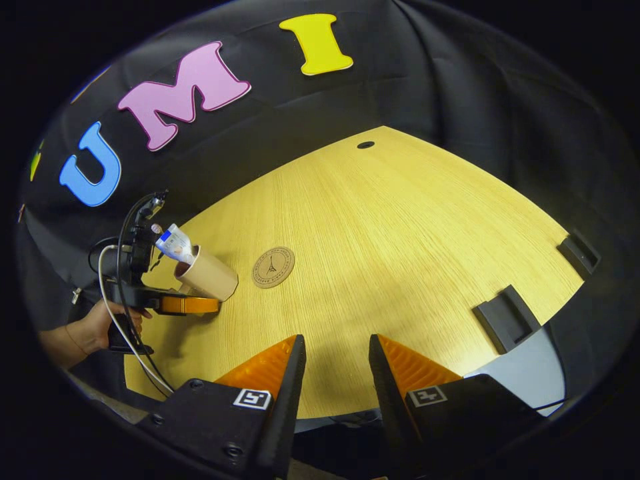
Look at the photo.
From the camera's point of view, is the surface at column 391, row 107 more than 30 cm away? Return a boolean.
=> true
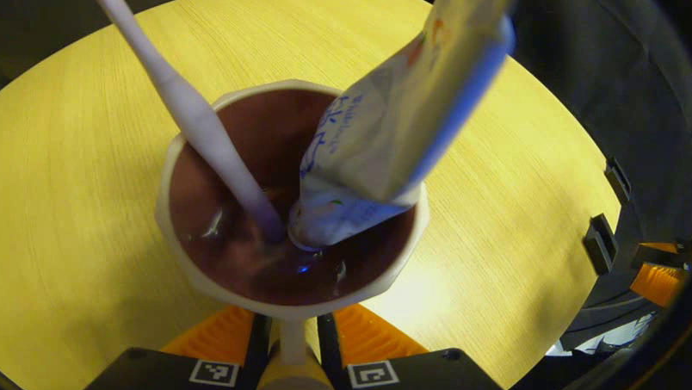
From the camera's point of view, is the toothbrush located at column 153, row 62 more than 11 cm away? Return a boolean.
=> false
